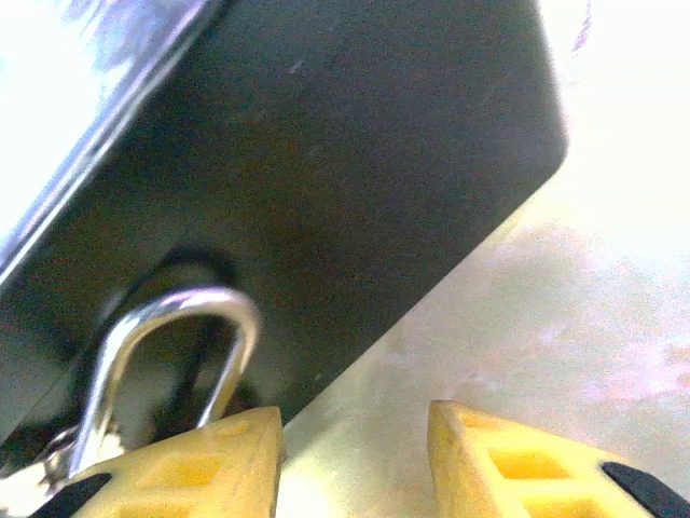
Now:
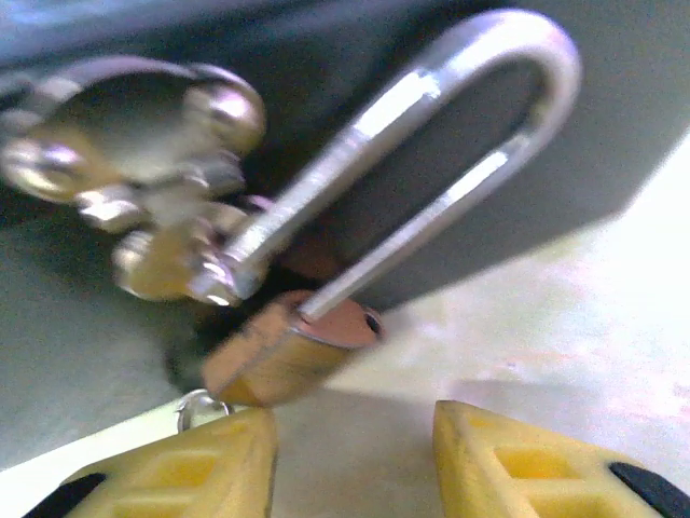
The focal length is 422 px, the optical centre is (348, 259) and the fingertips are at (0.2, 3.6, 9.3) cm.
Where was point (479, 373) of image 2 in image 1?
[444, 391]
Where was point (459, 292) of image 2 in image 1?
[415, 313]
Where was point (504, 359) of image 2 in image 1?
[466, 370]
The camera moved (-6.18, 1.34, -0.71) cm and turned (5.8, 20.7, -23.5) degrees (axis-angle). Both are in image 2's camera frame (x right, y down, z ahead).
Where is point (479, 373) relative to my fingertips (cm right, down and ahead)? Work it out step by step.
Match in image 1: (444, 391)
Lens distortion: small
Without the rotation = (444, 391) rotated by (-5.8, -20.7, 23.5) degrees = (222, 437)
Disparity in x = 222 − 479 = -257 px
Pixels from centre = 222 − 348 = -126 px
Depth = (focal length × move right − pixels from centre × move ahead) ÷ disparity = (422 × (-6.18) − (-126) × (-0.71)) ÷ (-257) = (-2607.96 − 89.46) ÷ (-257) = -2697.42 ÷ (-257) = 10.5 cm
Right of the camera = (x − centre x) × depth ÷ focal length = (479 − 348) × 10.5 ÷ 422 = 3.3 cm
Down from the camera = (y − centre y) × depth ÷ focal length = (373 − 259) × 10.5 ÷ 422 = 2.8 cm
From the fingertips = (right, down, depth) − fingertips = (3.3, 2.8, 10.5) − (0.2, 3.6, 9.3) = (3.1, -0.8, 1.2) cm
Between the fingers? maybe
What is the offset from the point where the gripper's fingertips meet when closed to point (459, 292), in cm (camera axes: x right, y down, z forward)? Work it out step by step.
Match in image 1: (415, 313)
Lens distortion: small
Without the rotation = (415, 313) rotated by (-5.8, -20.7, 23.5) degrees = (227, 349)
Disparity in x = 227 − 459 = -232 px
Pixels from centre = 227 − 348 = -121 px
Depth = (focal length × move right − pixels from centre × move ahead) ÷ disparity = (422 × (-6.18) − (-121) × (-0.71)) ÷ (-232) = (-2607.96 − 85.91) ÷ (-232) = -2693.87 ÷ (-232) = 11.6 cm
Right of the camera = (x − centre x) × depth ÷ focal length = (459 − 348) × 11.6 ÷ 422 = 3.1 cm
Down from the camera = (y − centre y) × depth ÷ focal length = (292 − 259) × 11.6 ÷ 422 = 0.9 cm
From the fingertips = (right, down, depth) − fingertips = (3.1, 0.9, 11.6) − (0.2, 3.6, 9.3) = (2.9, -2.7, 2.3) cm
Between the fingers? no
